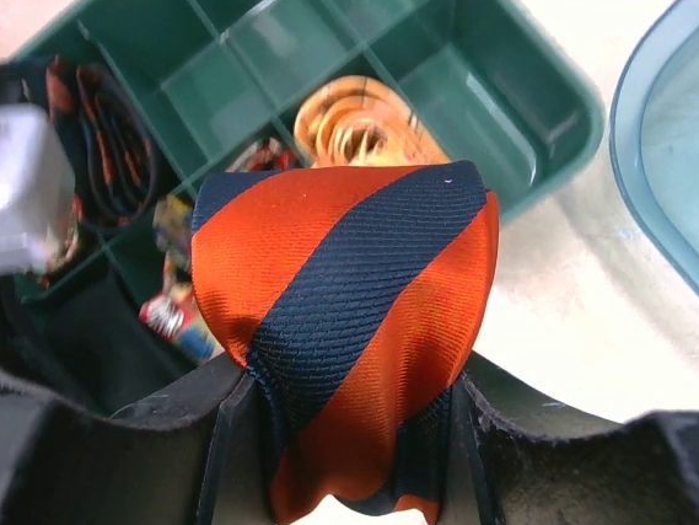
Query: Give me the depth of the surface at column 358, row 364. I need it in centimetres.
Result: The z-distance from the camera to the surface at column 358, row 364 is 8.5 cm.
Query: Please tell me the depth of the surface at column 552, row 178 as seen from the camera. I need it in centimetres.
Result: The camera is separated from the surface at column 552, row 178 by 23.6 cm.
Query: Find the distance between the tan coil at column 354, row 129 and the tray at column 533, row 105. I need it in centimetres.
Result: Taking depth into account, the tan coil at column 354, row 129 and the tray at column 533, row 105 are 10.6 cm apart.
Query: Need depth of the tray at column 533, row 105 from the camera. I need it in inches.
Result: The depth of the tray at column 533, row 105 is 10.8 in.
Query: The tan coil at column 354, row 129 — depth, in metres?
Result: The tan coil at column 354, row 129 is at a depth of 0.259 m.
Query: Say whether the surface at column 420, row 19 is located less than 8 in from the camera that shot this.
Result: nope
